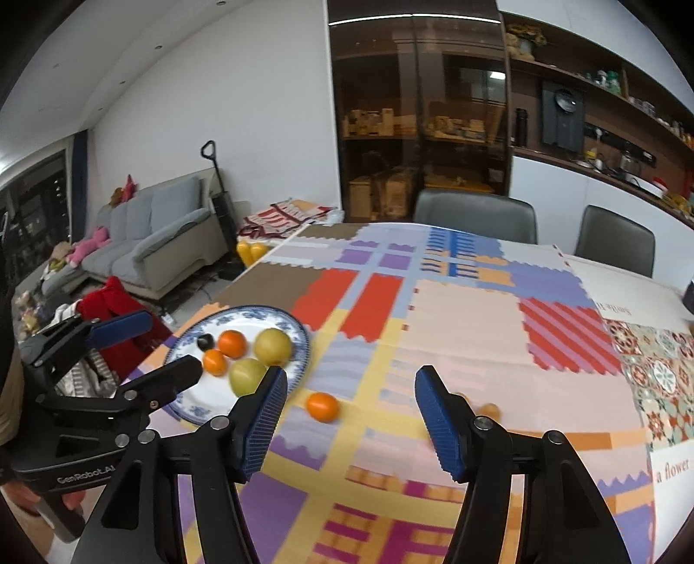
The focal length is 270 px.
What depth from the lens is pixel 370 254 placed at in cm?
58.0

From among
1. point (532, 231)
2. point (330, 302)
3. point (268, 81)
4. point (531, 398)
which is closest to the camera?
point (531, 398)

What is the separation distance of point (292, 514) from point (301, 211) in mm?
1569

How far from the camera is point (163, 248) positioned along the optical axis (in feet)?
4.903

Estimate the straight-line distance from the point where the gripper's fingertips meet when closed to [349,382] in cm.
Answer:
18.2

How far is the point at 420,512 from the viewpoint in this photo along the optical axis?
17.2 centimetres

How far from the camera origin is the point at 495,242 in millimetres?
616

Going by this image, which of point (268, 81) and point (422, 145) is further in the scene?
point (268, 81)

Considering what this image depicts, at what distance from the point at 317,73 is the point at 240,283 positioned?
1.531m

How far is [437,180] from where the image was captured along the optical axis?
1169 millimetres

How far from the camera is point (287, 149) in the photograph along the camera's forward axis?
5.150 feet

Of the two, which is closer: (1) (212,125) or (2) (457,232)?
(2) (457,232)

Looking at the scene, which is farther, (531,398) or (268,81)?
(268,81)

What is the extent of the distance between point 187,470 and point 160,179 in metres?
3.079

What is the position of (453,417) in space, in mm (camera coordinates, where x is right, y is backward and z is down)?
(34, -79, 39)

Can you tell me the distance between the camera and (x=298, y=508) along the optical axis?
0.181 m

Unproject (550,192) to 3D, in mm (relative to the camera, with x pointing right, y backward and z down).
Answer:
(861, -855, -462)

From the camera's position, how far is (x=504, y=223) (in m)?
0.641

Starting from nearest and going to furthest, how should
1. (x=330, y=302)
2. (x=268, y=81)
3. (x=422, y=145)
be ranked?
(x=330, y=302)
(x=422, y=145)
(x=268, y=81)

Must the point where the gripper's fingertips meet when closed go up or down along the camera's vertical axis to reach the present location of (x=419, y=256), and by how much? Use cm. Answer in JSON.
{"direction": "up", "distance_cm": 13.0}

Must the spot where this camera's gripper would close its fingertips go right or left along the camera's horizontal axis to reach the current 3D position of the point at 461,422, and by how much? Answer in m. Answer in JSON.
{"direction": "right", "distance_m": 0.035}

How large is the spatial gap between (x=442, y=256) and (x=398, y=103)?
40.33 inches

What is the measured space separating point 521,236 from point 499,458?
754 mm

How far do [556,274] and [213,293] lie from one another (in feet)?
6.767

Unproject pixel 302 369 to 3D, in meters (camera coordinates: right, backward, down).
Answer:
(-0.058, -0.306, 0.083)

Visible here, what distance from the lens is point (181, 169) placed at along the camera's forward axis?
1.905 meters

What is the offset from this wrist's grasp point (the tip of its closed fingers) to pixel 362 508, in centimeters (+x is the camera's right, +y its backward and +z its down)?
(0.9, -5.1, 14.5)
